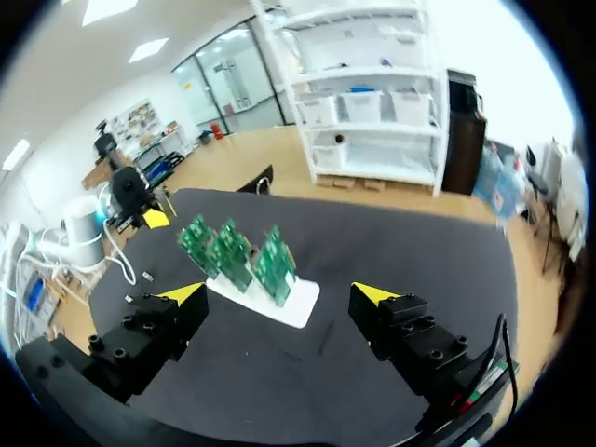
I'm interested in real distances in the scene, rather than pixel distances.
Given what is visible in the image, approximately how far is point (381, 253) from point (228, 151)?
3.491 metres

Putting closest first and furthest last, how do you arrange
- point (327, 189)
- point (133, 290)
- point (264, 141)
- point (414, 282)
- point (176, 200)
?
point (414, 282), point (133, 290), point (176, 200), point (327, 189), point (264, 141)

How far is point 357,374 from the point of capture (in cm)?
19.1

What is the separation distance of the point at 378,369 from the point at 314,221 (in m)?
0.323

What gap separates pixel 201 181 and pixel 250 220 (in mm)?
2591

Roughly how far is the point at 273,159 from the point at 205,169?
1.279 meters

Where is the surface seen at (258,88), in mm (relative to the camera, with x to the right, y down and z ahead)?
(-503, -2344, 2976)

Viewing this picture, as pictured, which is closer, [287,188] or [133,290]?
[133,290]

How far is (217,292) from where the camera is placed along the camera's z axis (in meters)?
0.361

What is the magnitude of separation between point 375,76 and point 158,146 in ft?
14.041

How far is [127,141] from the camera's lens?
9.379 ft

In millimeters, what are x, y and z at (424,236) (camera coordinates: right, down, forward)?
(265, 35, 311)

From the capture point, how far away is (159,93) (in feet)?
10.441

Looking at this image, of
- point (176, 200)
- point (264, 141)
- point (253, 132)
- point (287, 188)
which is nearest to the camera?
point (176, 200)

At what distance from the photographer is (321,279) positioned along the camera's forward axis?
0.324 meters

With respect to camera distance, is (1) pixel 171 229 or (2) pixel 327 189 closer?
(1) pixel 171 229

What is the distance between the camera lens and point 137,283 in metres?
0.440

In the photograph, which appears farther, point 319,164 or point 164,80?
point 164,80

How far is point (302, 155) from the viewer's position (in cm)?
234.6

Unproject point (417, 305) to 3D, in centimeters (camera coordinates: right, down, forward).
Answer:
(5.5, 3.7, 6.2)

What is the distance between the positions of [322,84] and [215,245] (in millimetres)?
1817

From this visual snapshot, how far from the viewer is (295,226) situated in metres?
0.438

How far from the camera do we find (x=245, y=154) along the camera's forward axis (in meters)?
2.945
